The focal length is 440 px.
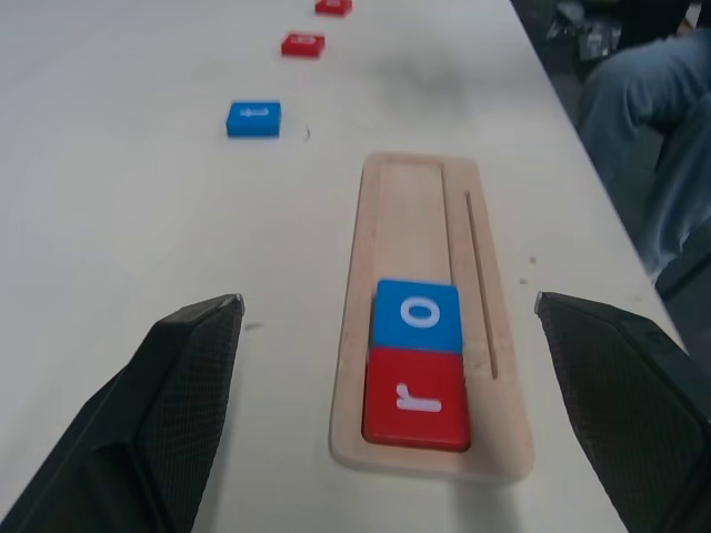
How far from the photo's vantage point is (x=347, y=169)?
241 millimetres

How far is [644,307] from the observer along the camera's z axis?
17.9 cm

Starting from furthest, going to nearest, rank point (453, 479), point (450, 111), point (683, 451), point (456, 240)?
1. point (450, 111)
2. point (456, 240)
3. point (453, 479)
4. point (683, 451)

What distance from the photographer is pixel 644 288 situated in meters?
0.187

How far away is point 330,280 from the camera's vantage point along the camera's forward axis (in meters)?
0.187

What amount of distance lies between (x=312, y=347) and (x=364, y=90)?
211mm

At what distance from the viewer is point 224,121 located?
0.270m

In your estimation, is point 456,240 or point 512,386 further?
point 456,240

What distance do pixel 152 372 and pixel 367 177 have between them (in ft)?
0.598

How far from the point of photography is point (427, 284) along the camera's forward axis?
16.7 centimetres

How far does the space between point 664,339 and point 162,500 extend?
84 mm

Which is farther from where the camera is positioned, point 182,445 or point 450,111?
point 450,111

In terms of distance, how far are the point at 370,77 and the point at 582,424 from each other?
0.960ft

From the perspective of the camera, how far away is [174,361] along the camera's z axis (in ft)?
0.227

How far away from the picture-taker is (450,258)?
0.194 m

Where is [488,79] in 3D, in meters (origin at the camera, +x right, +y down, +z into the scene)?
(0.098, -0.141, 0.328)

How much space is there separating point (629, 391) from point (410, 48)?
1.160 feet

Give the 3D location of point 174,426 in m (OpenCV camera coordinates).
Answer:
(-0.028, 0.025, 0.068)

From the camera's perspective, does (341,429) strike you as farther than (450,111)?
No

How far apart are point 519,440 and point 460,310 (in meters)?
0.052

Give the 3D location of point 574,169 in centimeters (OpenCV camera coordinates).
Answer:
(12.2, -5.5, 24.6)

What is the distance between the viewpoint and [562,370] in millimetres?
95

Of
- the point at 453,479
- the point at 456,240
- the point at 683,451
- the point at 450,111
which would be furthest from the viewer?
the point at 450,111
